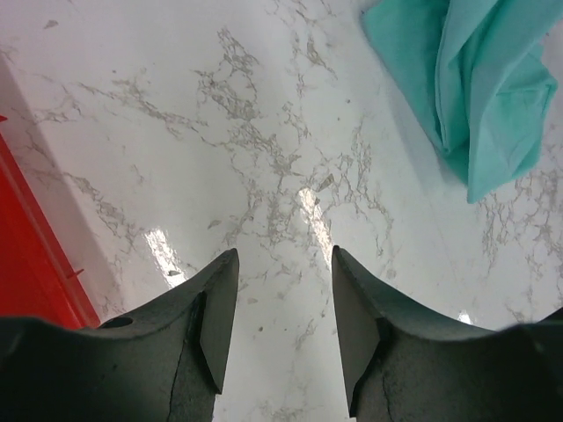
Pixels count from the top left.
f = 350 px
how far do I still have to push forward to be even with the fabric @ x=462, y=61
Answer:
0.294 m.
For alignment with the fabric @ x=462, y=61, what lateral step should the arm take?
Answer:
0.199 m right or so.
